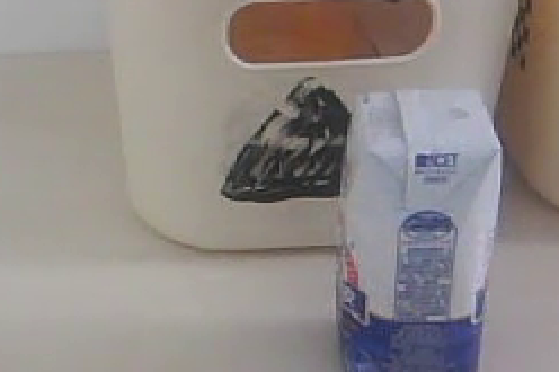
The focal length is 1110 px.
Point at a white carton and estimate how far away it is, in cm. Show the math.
Position in the image: (422, 154)
Edges: (340, 238), (491, 249)
Size in pixels = √((491 − 340)² + (249 − 238)²) = 151 px
Actual size ≈ 4.9 cm
Distance from the camera = focal length × actual size ÷ size in pixels = 1110 × 4.9 ÷ 151 = 36.0 cm
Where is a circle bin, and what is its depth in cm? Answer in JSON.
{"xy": [233, 129], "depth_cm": 44.5}
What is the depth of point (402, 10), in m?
0.46
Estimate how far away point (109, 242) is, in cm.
50.2
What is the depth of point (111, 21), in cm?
45.3
